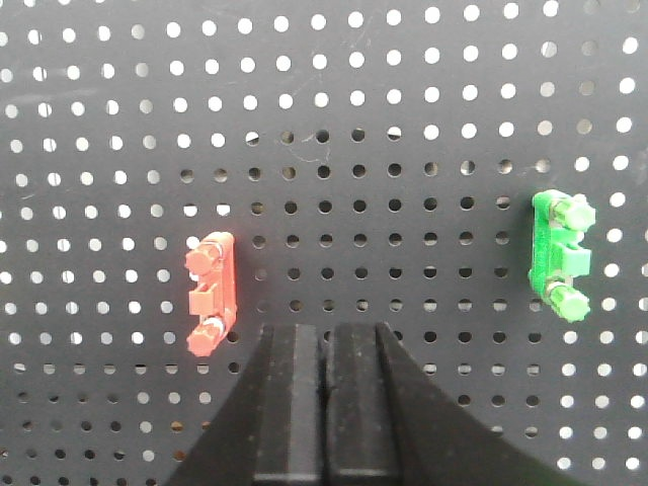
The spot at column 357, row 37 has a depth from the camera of 0.218 meters.
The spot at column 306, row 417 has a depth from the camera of 0.079 meters.
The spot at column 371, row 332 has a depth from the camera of 0.108 meters.
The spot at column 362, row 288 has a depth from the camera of 0.237 meters.
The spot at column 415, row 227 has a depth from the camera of 0.231 meters.
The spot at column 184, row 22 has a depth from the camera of 0.224 meters.
